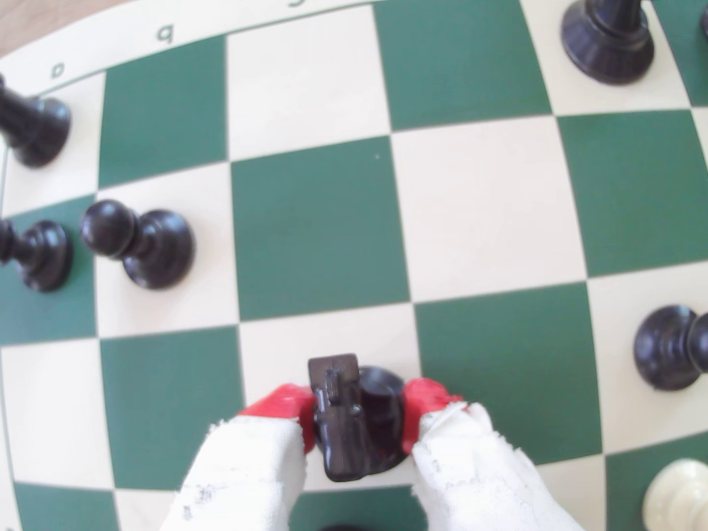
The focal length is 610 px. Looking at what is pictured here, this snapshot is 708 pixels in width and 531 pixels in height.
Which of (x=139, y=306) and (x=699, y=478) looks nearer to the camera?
(x=699, y=478)

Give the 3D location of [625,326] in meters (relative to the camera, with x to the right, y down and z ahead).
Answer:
(0.058, 0.013, 0.117)

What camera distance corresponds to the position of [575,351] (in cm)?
11.8

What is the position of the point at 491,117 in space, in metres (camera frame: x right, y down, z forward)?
(0.031, -0.033, 0.130)

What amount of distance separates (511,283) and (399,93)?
0.164ft

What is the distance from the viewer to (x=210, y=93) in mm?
143

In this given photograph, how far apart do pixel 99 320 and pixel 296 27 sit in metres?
0.089

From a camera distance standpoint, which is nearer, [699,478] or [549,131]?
[699,478]

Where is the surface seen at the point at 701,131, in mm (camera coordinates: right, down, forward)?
(85, -33, 121)

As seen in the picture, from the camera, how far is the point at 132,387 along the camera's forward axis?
13.4 centimetres

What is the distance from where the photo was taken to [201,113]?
143 mm

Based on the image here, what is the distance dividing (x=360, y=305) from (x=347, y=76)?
54mm

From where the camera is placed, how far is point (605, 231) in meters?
0.121

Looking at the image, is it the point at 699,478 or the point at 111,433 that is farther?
the point at 111,433

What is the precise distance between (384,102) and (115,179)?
7.0 centimetres

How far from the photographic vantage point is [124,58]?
15.1 cm

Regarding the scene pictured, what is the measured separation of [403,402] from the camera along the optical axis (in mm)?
111

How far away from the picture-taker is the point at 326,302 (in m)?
0.129

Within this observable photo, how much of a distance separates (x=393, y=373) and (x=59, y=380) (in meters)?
0.086

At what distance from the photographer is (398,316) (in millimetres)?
126

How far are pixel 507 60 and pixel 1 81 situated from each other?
125mm
